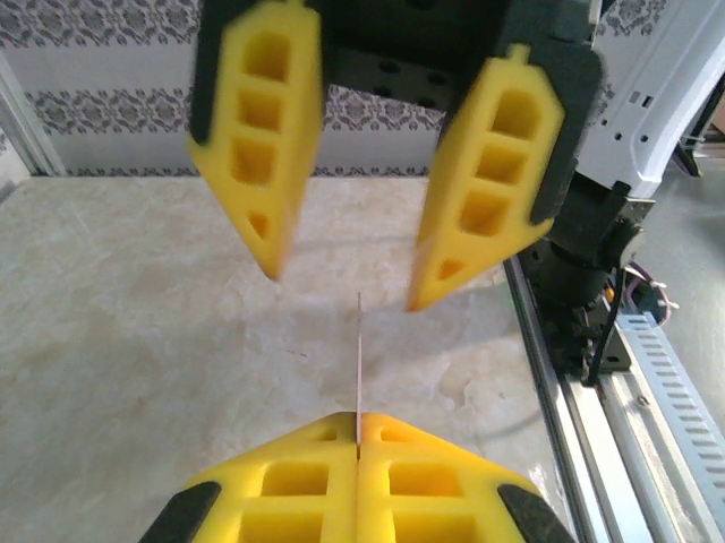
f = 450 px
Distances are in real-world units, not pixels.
A straight line from the point at column 222, row 490 to the point at column 589, row 438 would be 386 millimetres long.
From the lens, the point at column 526, row 126 is about 104 millimetres away.
From where the picture was taken, the point at column 222, row 490 is about 62 millimetres away.
Looking at the point at column 350, row 317 and the point at column 45, row 18, the one further back is the point at column 45, row 18.
The real-world distance between the point at column 350, row 317 and the point at column 45, row 18 is approximately 596 millimetres.
The straight-line distance between the point at column 611, row 424 and the point at column 523, row 388 is 75 millimetres.
The camera depth at the point at column 589, row 438 is 366 millimetres.
The point at column 611, row 424 appears at a camera distance of 378 millimetres.
